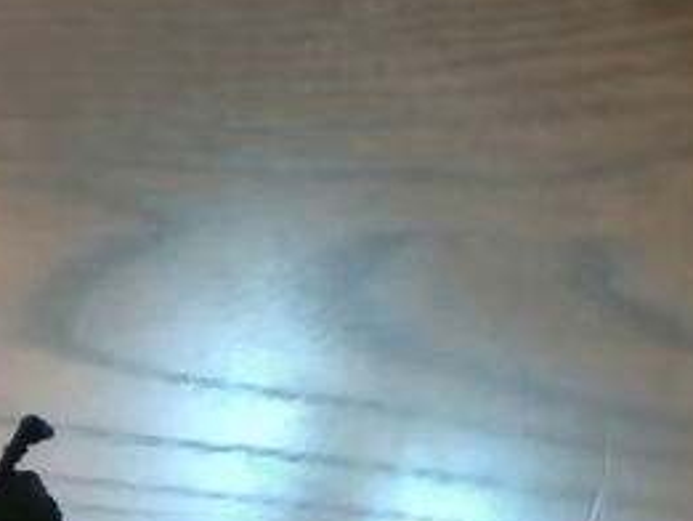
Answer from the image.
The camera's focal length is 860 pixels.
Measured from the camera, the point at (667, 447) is 24.8cm away.
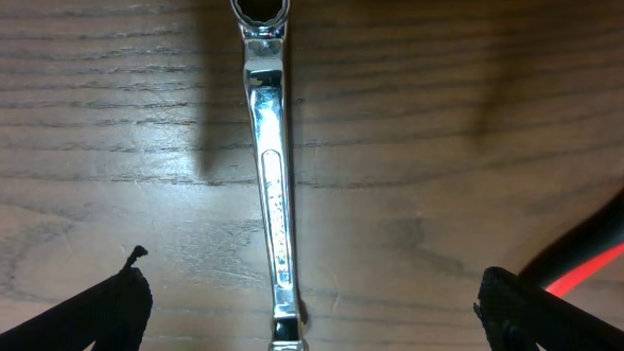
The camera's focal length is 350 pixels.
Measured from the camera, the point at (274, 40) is 9.0cm away.
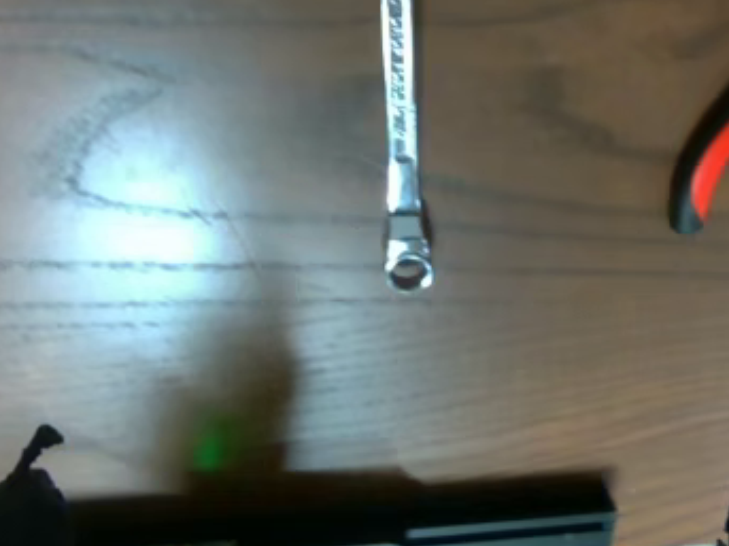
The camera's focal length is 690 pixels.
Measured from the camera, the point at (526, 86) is 23.6cm away.
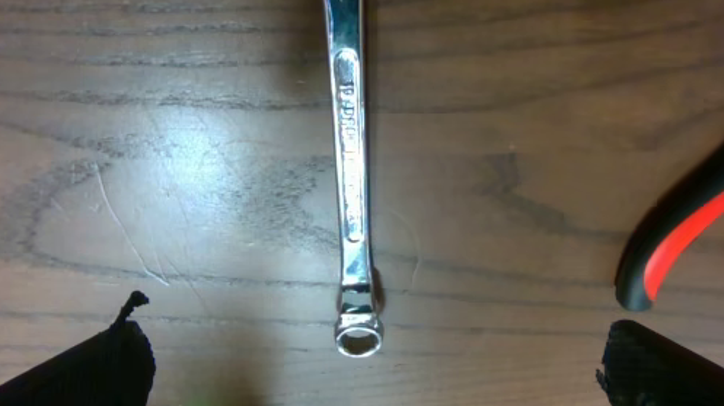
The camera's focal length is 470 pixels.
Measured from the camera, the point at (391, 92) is 14.5cm away.
